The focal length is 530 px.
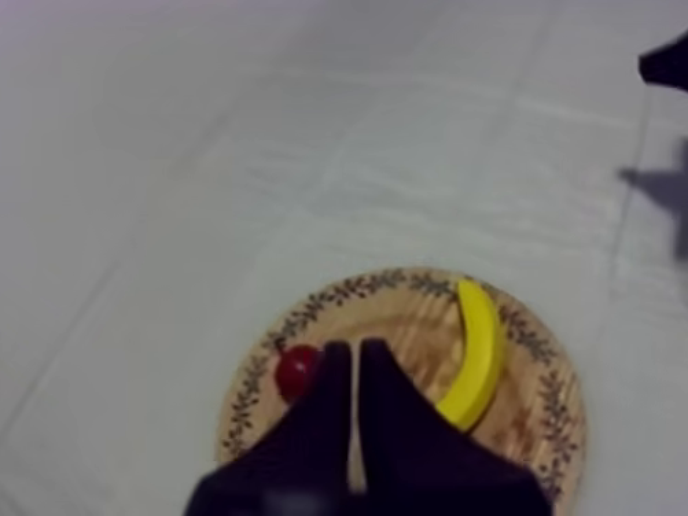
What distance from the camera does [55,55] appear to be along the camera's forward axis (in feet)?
1.91

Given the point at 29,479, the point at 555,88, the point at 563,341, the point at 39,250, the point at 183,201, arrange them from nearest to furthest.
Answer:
1. the point at 563,341
2. the point at 29,479
3. the point at 39,250
4. the point at 555,88
5. the point at 183,201

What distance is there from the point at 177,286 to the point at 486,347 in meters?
0.37

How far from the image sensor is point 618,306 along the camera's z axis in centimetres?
44.7

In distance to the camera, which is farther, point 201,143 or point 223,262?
point 201,143

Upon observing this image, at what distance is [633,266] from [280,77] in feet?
1.98

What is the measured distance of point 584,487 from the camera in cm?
36.8

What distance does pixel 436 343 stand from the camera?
491 millimetres

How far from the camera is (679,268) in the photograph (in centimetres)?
44.3

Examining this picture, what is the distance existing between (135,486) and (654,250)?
1.894 ft

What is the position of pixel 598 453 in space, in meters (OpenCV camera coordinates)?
(0.209, 0.161, 0.380)

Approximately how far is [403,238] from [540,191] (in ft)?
0.53

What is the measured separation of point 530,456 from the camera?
40.1 cm

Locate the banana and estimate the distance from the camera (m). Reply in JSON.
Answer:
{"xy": [477, 350], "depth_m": 0.436}

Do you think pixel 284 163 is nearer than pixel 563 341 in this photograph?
No

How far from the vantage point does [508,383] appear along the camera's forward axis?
447mm

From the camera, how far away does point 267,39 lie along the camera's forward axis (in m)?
0.81

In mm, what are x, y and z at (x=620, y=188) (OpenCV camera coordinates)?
(299, -76, 517)
